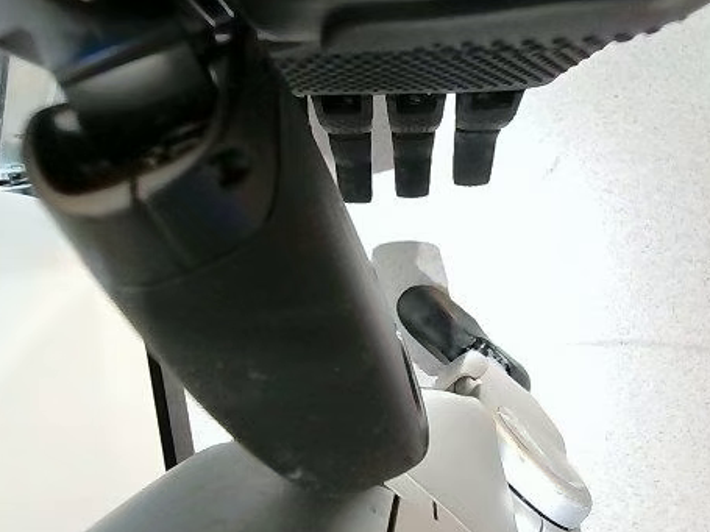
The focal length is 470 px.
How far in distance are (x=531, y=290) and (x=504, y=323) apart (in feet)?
0.178

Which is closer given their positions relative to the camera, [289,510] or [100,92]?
[100,92]

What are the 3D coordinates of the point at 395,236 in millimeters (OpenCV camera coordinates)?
(57, -41, 661)

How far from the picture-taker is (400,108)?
0.451 ft

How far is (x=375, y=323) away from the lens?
0.249 ft

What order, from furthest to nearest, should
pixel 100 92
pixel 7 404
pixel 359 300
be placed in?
pixel 7 404
pixel 359 300
pixel 100 92

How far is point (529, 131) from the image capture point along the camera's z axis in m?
0.606

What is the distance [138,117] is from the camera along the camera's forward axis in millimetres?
48

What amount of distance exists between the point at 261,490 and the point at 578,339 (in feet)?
1.901

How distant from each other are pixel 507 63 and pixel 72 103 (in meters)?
0.061

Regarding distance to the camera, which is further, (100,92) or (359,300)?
(359,300)

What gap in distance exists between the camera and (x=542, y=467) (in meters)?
0.293

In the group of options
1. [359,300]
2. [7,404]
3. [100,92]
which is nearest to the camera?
[100,92]

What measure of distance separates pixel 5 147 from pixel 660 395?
773 mm

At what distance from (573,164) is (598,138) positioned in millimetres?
43

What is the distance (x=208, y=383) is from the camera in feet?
0.216

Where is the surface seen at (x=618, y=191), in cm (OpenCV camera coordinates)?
(33.0, -9.4, 57.9)

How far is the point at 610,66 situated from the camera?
58.6 centimetres

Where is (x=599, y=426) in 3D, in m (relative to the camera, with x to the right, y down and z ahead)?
(0.312, 0.205, 0.579)

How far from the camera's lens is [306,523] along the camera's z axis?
0.091 m

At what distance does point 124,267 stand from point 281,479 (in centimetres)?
6.6

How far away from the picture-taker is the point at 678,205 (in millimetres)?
564
